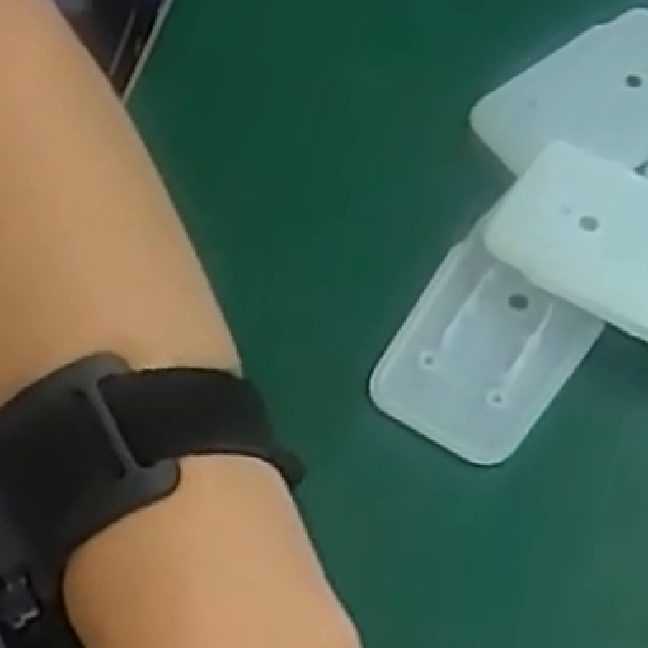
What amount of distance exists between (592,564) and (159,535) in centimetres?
11.6

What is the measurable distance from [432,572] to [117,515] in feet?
0.306

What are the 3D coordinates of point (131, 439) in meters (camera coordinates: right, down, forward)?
(-0.039, 0.023, 0.252)

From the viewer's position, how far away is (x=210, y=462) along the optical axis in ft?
0.845

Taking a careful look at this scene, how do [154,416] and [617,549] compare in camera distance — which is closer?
[154,416]

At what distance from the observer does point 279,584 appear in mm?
252

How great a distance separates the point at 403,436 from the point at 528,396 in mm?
34

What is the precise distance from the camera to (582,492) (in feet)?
1.018

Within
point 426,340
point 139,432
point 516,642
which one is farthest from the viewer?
point 426,340

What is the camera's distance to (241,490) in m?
0.259

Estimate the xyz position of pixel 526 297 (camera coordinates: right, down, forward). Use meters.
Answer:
(0.054, -0.007, 0.332)

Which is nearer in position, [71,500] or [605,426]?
[71,500]

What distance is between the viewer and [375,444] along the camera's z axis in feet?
1.045

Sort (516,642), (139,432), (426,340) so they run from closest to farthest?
1. (139,432)
2. (516,642)
3. (426,340)

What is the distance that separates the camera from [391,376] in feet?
1.068

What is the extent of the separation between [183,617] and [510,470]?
0.108m

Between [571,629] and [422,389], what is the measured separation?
0.072 meters

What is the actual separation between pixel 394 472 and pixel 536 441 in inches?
1.47

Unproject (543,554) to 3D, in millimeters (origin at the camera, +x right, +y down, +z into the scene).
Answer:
(55, 57, 305)

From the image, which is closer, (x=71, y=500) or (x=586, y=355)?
(x=71, y=500)

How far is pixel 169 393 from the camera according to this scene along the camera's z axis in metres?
0.263

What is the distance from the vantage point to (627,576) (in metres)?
0.302

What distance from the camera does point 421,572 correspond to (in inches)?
12.07
